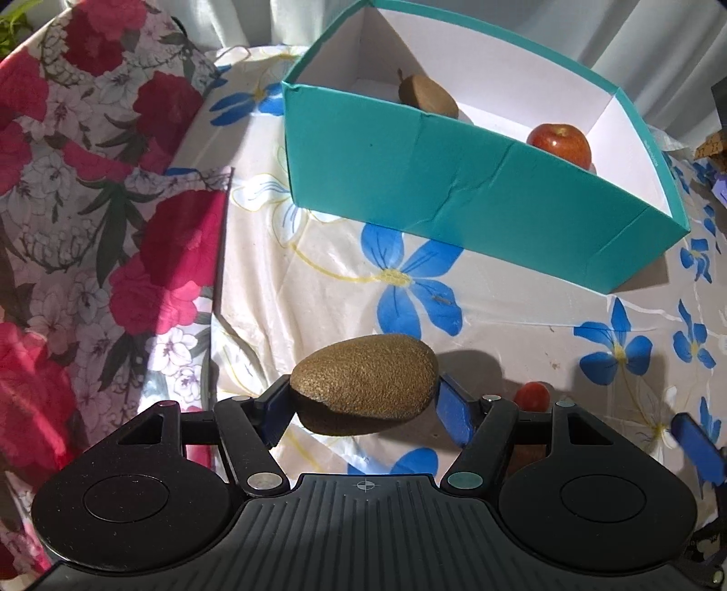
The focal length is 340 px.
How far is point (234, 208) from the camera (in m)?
0.246
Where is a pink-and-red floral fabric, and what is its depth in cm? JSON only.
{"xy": [104, 205], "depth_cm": 20.9}
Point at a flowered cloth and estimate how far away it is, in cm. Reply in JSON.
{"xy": [346, 291], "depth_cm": 22.9}
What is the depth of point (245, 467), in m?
0.064
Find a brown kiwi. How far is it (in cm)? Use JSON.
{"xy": [363, 384], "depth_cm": 12.6}
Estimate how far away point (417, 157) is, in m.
0.179
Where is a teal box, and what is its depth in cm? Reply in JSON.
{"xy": [454, 200], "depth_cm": 20.6}
